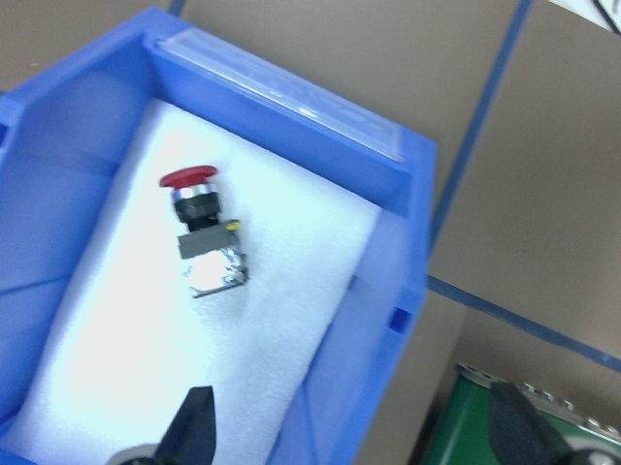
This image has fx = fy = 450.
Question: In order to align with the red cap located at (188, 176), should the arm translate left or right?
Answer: left

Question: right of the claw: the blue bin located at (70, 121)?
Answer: No

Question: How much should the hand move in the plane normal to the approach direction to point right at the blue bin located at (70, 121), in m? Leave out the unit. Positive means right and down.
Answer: [-0.136, -0.106]

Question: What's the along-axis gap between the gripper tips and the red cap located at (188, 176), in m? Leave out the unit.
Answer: 0.119

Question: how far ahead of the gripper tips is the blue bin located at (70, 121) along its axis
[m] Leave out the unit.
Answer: 0.079

